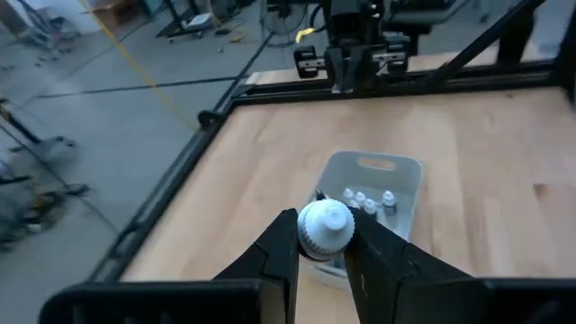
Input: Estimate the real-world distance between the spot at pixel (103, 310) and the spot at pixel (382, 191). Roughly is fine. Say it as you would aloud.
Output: forty-eight centimetres
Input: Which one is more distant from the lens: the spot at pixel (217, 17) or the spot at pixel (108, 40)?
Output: the spot at pixel (108, 40)
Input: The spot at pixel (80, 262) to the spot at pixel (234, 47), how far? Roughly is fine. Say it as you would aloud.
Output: two hundred sixty-seven centimetres
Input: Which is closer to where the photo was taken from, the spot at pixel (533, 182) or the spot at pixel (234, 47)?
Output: the spot at pixel (533, 182)
